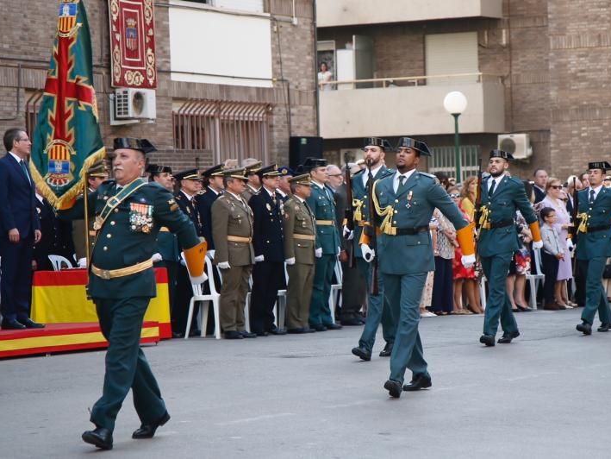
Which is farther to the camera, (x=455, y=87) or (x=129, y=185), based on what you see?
(x=455, y=87)

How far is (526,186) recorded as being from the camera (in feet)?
68.1

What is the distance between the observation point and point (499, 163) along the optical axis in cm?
1530

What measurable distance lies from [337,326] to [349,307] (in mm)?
556

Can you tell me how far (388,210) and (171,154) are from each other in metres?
10.6

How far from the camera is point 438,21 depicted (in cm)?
3731

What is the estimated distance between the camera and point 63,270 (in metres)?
15.7

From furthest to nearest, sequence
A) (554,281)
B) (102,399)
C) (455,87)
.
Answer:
(455,87), (554,281), (102,399)

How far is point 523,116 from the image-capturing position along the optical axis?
1439 inches

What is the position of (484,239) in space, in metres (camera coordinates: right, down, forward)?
(1.99, 0.11, 15.01)

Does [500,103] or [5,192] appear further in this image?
[500,103]

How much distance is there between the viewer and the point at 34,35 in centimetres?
1990

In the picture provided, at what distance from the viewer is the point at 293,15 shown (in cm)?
2486

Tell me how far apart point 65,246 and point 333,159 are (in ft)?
74.0

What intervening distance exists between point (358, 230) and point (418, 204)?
319cm

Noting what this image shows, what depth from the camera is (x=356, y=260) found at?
16973 millimetres

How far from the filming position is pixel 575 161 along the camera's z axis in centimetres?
3446

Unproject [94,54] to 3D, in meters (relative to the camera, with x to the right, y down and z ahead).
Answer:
(-3.22, -2.67, 20.83)

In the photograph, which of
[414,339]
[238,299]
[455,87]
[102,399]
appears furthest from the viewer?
[455,87]

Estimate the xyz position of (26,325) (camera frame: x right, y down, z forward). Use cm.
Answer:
(-296, 102, 1446)

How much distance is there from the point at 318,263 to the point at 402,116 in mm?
19577

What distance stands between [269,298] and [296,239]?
0.82 meters

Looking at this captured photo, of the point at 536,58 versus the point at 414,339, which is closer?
the point at 414,339
